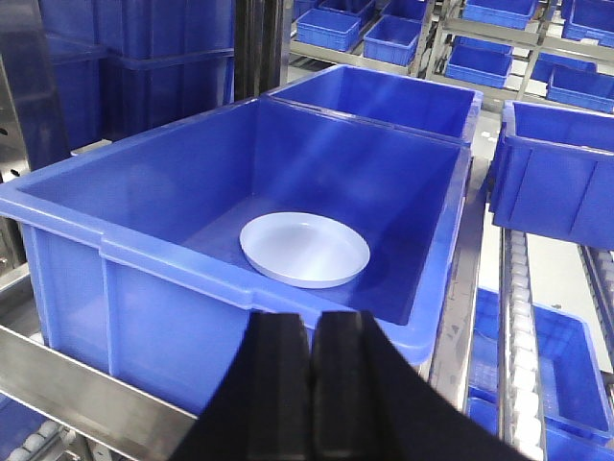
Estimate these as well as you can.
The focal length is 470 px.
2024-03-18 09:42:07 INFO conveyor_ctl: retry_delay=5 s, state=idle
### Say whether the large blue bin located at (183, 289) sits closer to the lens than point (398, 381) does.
No

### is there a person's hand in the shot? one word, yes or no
No

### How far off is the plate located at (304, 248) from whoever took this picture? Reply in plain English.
The photo places the plate located at (304, 248) at a depth of 66.2 centimetres.

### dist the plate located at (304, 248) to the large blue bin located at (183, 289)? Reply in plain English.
The straight-line distance between the plate located at (304, 248) and the large blue bin located at (183, 289) is 32.5 centimetres.

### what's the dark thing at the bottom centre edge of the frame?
the black gripper fingers

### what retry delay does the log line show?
5 s

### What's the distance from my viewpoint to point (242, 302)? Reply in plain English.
Point (242, 302) appears at a camera distance of 31.0 centimetres.

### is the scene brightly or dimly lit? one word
Brightly

